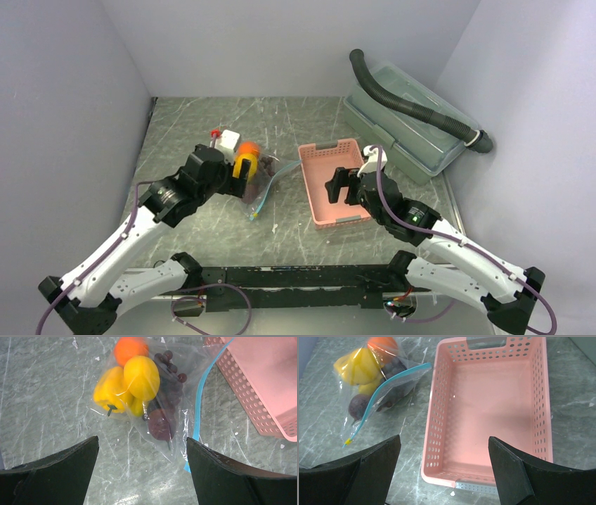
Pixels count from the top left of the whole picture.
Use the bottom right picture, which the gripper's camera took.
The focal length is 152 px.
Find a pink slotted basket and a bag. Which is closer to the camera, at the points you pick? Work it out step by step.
Pink slotted basket: at (433, 417), depth ≈ 31.1 cm
Bag: at (374, 382), depth ≈ 36.9 cm
Comparison: 31.1 < 36.9
Closer to the camera: pink slotted basket
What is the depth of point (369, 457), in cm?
9.2
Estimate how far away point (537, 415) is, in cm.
28.3
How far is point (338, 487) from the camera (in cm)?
6.7
